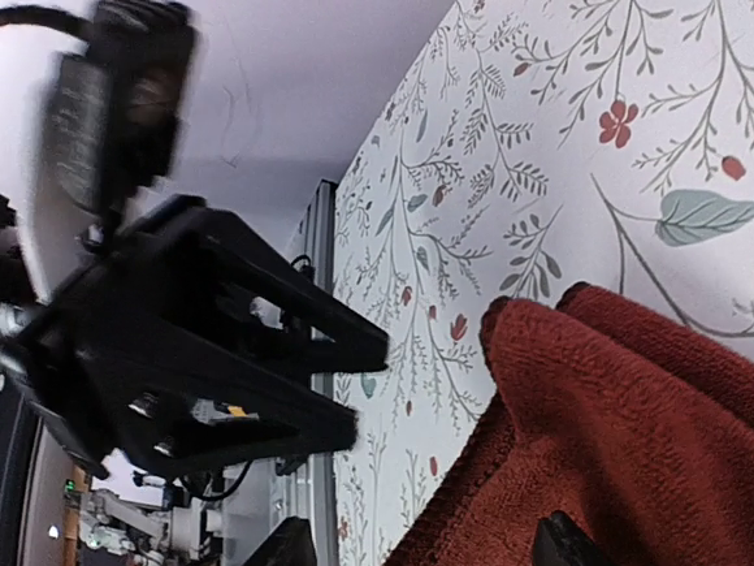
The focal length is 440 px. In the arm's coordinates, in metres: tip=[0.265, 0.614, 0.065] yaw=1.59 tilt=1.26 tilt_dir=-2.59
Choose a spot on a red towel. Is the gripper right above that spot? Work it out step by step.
Red towel: at (628, 423)
Spot straight below the gripper: (536, 530)
Offset right in the image ≈ 0.045 m
Offset up in the image ≈ 0.017 m
Image right, in the arm's axes = (cos(yaw), sin(yaw)) = (cos(1.59), sin(1.59)) = (-0.019, 1.000)
Image up, in the arm's axes = (-sin(yaw), cos(yaw)) = (-1.000, -0.019)
Move = offset right · image right + offset up · image up = 0.045 · (-0.019, 1.000) + 0.017 · (-1.000, -0.019) = (-0.018, 0.045) m
Target = tip + move = (0.265, 0.614) + (-0.018, 0.045) = (0.247, 0.659) m
Length of the move = √((-0.018)² + 0.045²) = 0.048 m
Lined up (within 0.02 m)? 0.048 ≥ 0.02, so no
